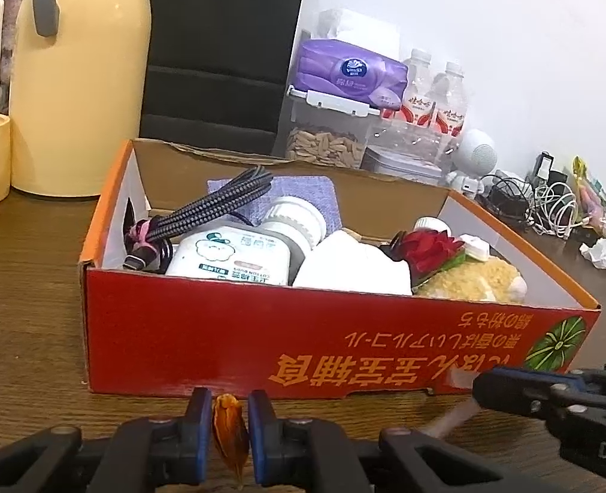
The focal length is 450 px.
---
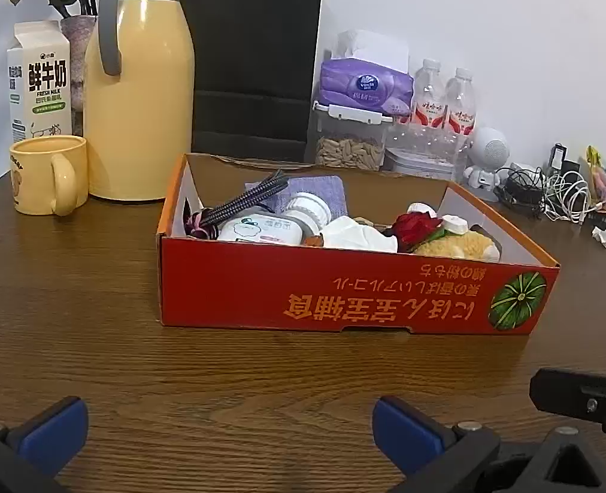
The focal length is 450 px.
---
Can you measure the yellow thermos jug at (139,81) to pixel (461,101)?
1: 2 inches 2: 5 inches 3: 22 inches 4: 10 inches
3: 22 inches
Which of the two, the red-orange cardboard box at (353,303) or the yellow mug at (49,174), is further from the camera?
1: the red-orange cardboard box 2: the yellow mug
2: the yellow mug
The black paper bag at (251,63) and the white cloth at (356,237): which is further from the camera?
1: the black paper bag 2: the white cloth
1: the black paper bag
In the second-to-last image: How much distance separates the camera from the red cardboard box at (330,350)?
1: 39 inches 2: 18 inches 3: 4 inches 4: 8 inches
4: 8 inches
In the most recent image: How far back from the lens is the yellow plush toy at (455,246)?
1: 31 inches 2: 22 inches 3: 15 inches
3: 15 inches
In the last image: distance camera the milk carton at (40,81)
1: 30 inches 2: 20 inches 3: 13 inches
2: 20 inches
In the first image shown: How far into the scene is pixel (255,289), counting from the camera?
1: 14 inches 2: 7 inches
2: 7 inches
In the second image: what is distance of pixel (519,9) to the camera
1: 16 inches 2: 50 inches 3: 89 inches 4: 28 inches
4: 28 inches
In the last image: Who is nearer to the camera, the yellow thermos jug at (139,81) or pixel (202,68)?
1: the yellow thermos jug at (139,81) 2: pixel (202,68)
1: the yellow thermos jug at (139,81)
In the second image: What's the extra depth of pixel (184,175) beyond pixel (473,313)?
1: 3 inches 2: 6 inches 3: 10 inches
1: 3 inches
